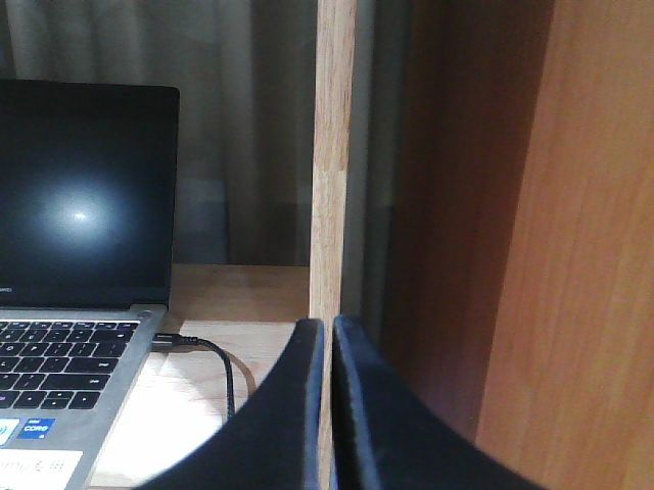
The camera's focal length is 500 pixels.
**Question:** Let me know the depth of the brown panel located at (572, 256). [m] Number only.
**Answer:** 0.321

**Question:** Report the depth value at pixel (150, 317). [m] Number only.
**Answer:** 0.458

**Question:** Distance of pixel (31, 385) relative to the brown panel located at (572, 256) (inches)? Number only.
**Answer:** 15.2

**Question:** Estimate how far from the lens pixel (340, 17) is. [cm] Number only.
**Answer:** 24.5

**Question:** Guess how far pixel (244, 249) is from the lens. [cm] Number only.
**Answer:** 66.3

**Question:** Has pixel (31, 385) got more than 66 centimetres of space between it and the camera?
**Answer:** Nope.

